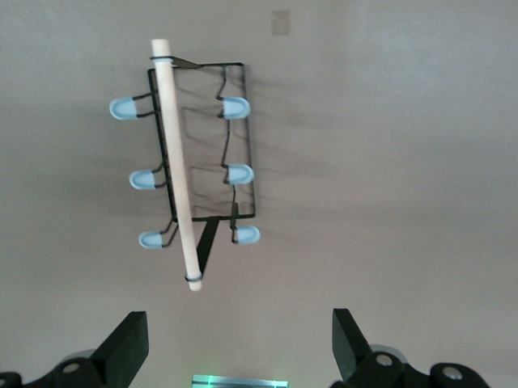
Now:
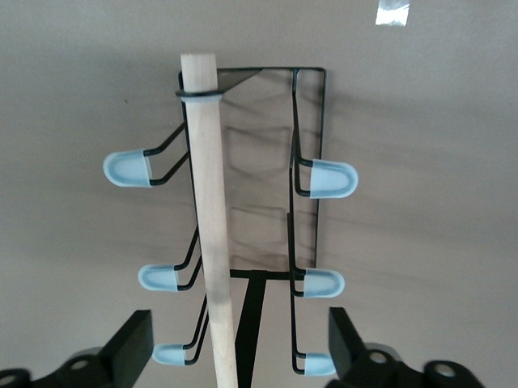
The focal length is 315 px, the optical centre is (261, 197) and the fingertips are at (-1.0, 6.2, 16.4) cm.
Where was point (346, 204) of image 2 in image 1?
[270, 158]
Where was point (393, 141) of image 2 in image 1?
[294, 110]
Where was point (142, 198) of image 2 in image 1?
[128, 160]
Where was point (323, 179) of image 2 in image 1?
[230, 107]
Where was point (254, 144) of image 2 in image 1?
[203, 118]
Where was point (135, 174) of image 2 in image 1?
[128, 111]
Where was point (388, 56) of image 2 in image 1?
[282, 54]
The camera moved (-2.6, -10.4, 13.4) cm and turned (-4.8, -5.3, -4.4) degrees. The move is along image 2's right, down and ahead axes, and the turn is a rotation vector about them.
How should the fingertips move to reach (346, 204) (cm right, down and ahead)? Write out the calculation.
Same point in image 1: (270, 158)
Lens distortion: small
Without the rotation = (270, 158) rotated by (4.8, 5.3, 4.4) degrees = (304, 132)
Disparity in y = 132 - 204 = -72 px
Pixels from centre = 132 - 197 = -65 px
Depth = (focal length × move down - pixels from centre × move ahead) / disparity = (315 × (-10.4) - (-65) × 13.4) / (-72) = (-3276 - (-871)) / (-72) = -2405 / (-72) = 33.4 cm
Right of the camera = (x - centre x) × depth / focal length = (346 - 261) × 33.4 / 315 = 9.0 cm
Down from the camera = (y - centre y) × depth / focal length = (204 - 197) × 33.4 / 315 = 0.7 cm
From the fingertips = (right, down, depth) - fingertips = (9.0, 0.7, 33.4) - (-1.0, 6.2, 16.4) = (10.0, -5.5, 17.0) cm
Is that point where the fingertips would close? no
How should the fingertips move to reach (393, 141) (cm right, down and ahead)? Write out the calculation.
Same point in image 1: (294, 110)
Lens distortion: small
Without the rotation = (294, 110) rotated by (4.8, 5.3, 4.4) degrees = (333, 83)
Disparity in x = 333 - 393 = -60 px
Pixels from centre = 333 - 261 = 72 px
Depth = (focal length × move right - pixels from centre × move ahead) / disparity = (315 × (-2.6) - 72 × 13.4) / (-60) = (-819 - 964.8) / (-60) = -1783.8 / (-60) = 29.7 cm
Right of the camera ≈ 12.6 cm
Down from the camera ≈ -5.3 cm
From the fingertips = (right, down, depth) - fingertips = (12.6, -5.3, 29.7) - (-1.0, 6.2, 16.4) = (13.6, -11.5, 13.3) cm
Is that point where the fingertips would close? no
